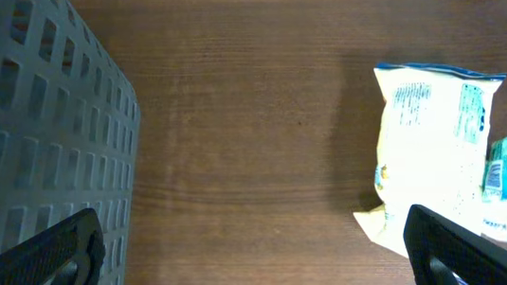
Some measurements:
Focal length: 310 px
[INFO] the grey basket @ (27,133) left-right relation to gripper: left
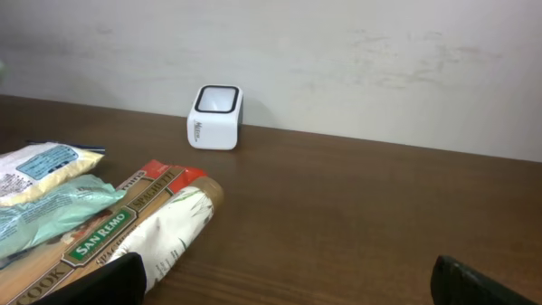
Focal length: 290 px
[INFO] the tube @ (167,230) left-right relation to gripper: left
